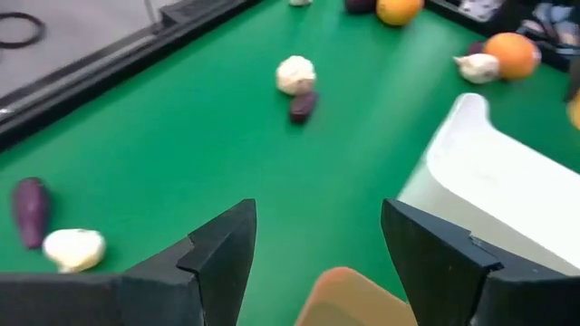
Would it be incorrect to say the whitish garlic-like bulb at 73,245 sits farther from the lens than the garlic bulb at 480,63? Yes
If the whitish garlic-like bulb at 73,245 started tipping sideways toward the garlic bulb at 480,63, which side of the whitish garlic-like bulb at 73,245, left or right as the camera sees it, would need a brace? Right
Scanning the picture left to right like English text, which would you reach first, the whitish garlic-like bulb at 73,245 or the garlic bulb at 480,63? The whitish garlic-like bulb
Does the garlic bulb at 480,63 miss out on being the less distant of it and the whitish garlic-like bulb at 73,245 from the lens? Yes
